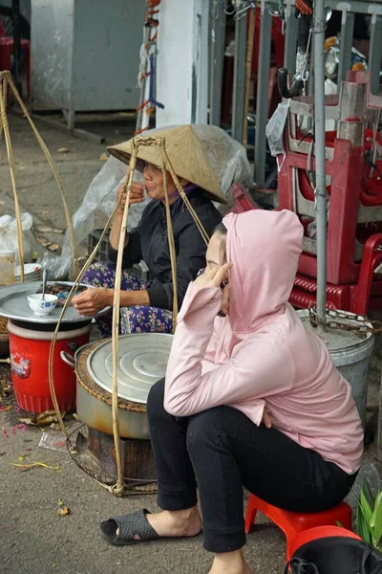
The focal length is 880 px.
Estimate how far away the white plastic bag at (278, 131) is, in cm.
383.5
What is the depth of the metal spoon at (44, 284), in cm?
350.4
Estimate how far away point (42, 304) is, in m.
3.43
